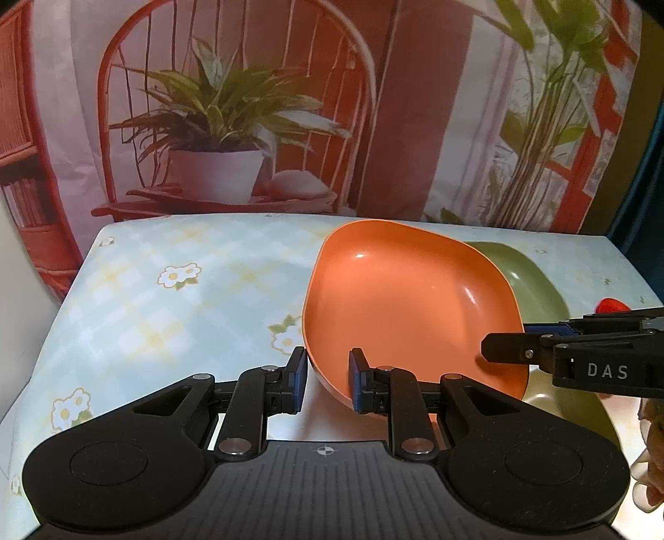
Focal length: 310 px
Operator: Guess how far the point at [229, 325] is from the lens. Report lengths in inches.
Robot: 10.1
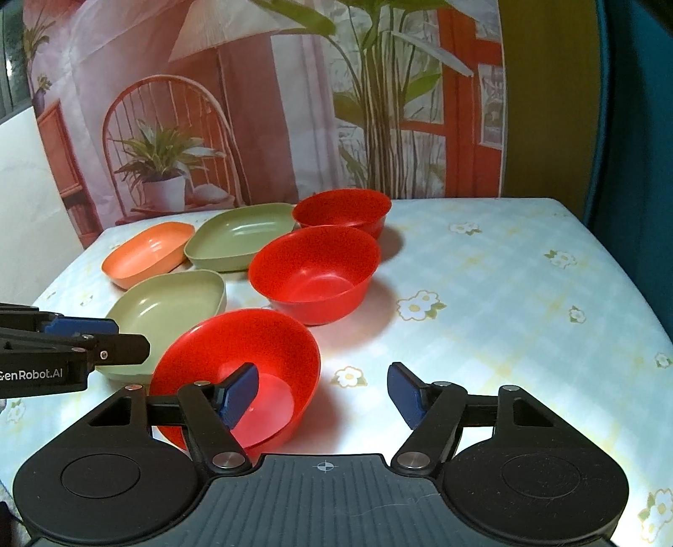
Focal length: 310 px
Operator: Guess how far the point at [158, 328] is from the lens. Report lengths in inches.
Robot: 11.9
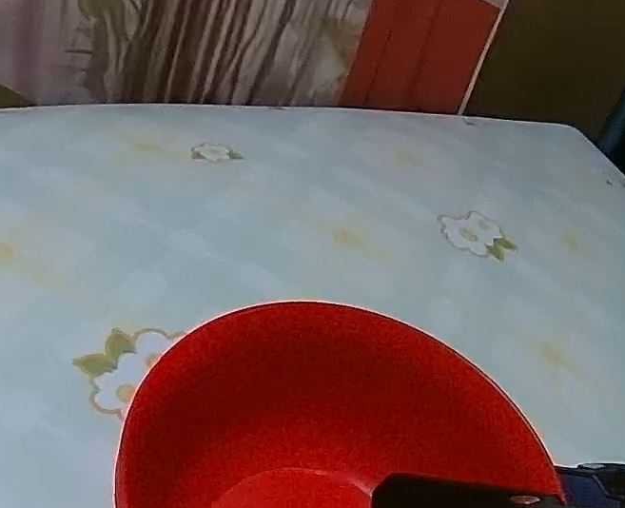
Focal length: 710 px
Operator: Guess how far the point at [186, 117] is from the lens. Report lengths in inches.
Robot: 15.1
